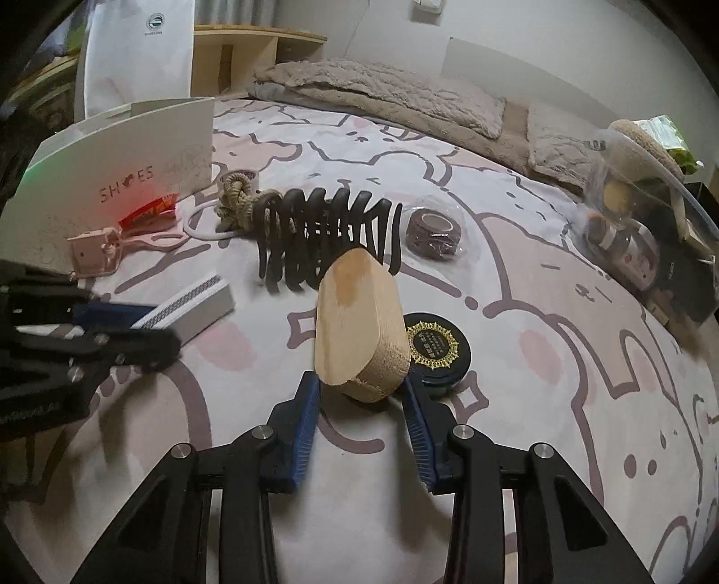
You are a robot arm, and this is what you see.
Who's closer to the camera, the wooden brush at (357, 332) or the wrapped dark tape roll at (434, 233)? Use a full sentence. Between the wooden brush at (357, 332) and the wrapped dark tape roll at (434, 233), the one that comes first in depth is the wooden brush.
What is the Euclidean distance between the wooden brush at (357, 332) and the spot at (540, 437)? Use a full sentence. Measured point to point, the wooden brush at (357, 332) and the spot at (540, 437) are 12.4 centimetres apart.
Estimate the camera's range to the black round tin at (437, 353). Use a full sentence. The black round tin at (437, 353) appears at a camera distance of 13.8 centimetres.
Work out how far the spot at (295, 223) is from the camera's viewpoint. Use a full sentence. The camera sees the spot at (295, 223) at a depth of 16.6 centimetres.
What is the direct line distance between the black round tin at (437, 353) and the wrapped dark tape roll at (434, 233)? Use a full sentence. Measured point to point, the black round tin at (437, 353) and the wrapped dark tape roll at (434, 233) are 11.5 centimetres apart.
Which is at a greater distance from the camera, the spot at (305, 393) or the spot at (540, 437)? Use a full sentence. Seen from the camera, of the spot at (305, 393) and the spot at (540, 437) the further one is the spot at (540, 437).
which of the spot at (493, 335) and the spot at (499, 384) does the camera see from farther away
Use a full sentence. Of the spot at (493, 335) and the spot at (499, 384), the more distant from the viewpoint is the spot at (493, 335).
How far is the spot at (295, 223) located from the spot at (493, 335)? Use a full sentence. As the crow flies, the spot at (295, 223) to the spot at (493, 335) is 15.1 centimetres.
